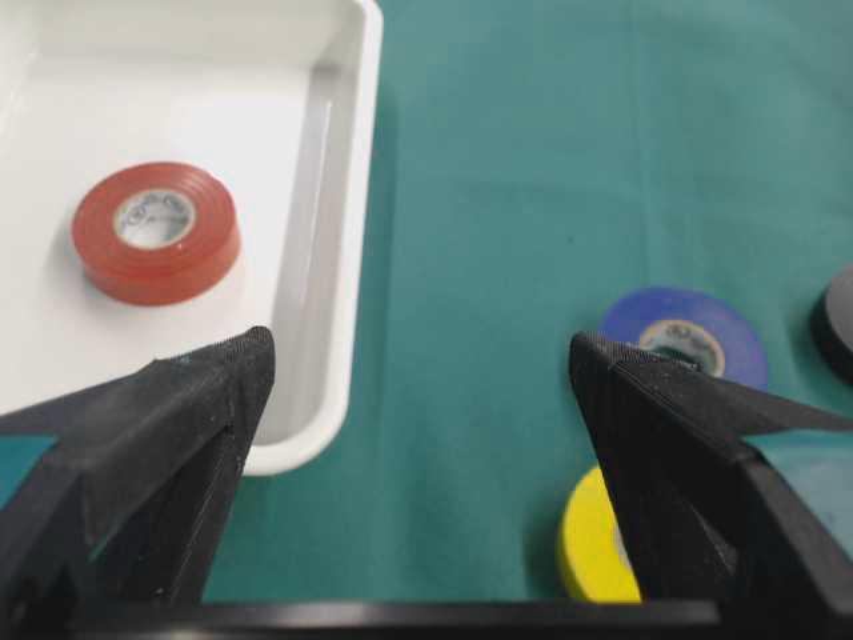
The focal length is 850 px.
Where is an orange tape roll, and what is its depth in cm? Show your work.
Position in the image: (155, 234)
Edge pixels: (79, 253), (234, 214)
Apparent size = sqrt((234 - 79)^2 + (253 - 214)^2) = 160 px
Real size ≈ 7.1 cm
Distance = focal length * real size / apparent size = 850 * 7.1 / 160 = 37.7 cm
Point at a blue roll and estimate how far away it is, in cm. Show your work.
Position in the image: (676, 323)
Edge pixels: (617, 302), (765, 355)
Apparent size = sqrt((765 - 617)^2 + (355 - 302)^2) = 157 px
Real size ≈ 6.8 cm
Distance = focal length * real size / apparent size = 850 * 6.8 / 157 = 36.8 cm
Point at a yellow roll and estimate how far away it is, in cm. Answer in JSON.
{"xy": [593, 563], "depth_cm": 31.6}
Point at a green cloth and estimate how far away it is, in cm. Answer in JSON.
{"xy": [576, 154], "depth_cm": 46.0}
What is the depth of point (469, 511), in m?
0.34
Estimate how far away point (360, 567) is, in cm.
33.0
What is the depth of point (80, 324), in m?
0.39
